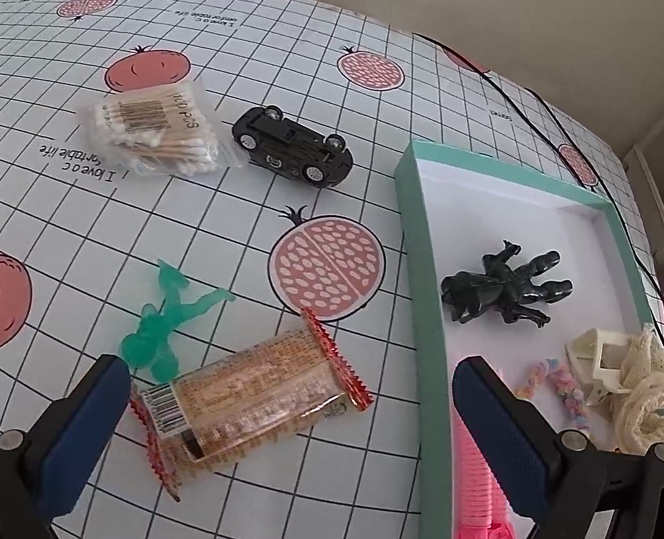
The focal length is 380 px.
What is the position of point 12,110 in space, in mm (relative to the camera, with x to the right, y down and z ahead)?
(-243, -122, 200)

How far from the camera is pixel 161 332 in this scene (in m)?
0.165

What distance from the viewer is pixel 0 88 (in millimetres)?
205

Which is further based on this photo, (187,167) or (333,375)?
(187,167)

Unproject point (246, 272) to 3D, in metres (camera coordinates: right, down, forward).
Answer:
(-0.045, 0.002, 0.199)

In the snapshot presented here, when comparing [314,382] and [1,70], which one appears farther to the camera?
[1,70]

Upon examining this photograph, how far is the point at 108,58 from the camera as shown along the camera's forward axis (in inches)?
9.79

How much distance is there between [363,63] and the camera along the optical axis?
0.324 m

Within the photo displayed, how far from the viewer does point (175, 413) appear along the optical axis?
0.440 ft

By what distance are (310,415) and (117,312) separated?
10.6cm

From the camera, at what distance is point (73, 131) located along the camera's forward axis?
20.7 cm

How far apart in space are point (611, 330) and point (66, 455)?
1.159 feet

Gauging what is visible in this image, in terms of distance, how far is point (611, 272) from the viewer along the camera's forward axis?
0.944ft

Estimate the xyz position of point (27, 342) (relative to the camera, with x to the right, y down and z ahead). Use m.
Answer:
(-0.151, 0.039, 0.146)

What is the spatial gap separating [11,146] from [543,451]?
12.57 inches

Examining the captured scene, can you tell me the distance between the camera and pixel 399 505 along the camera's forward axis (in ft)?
0.539

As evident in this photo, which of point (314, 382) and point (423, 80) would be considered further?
point (423, 80)

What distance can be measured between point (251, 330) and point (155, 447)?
0.245 ft

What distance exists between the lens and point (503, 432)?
3.22 inches

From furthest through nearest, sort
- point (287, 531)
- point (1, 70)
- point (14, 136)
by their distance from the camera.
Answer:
point (1, 70) → point (14, 136) → point (287, 531)

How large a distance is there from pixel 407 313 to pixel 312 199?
8.9 cm

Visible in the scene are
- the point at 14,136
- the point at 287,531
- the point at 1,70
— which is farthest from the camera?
the point at 1,70

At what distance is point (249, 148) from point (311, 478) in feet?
0.594
